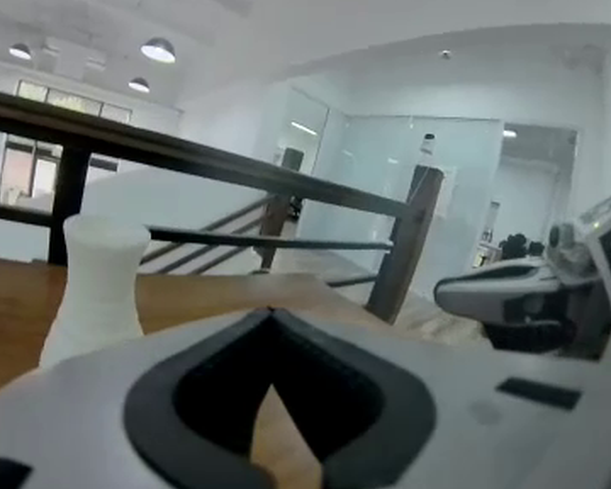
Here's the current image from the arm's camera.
Checking: how far is the spot at (257, 44) from my camera right now? [m] 2.83 m.
Tell me the distance from the viewpoint to the spot at (258, 119). [m] 3.04 m.
Looking at this photo, would you say the spot at (413, 289) is nearer to the camera than the spot at (274, 65)? Answer yes or no. No.
Estimate the camera's range to the spot at (370, 72). [m] 3.31 m.
Roughly how far is the spot at (274, 65) from the spot at (370, 72) in the actual scene? [m] 1.64 m.
depth of the spot at (491, 82)
[m] 2.48 m.
From where this photo was taken, how far away is the spot at (134, 16)? [m] 2.62 m.
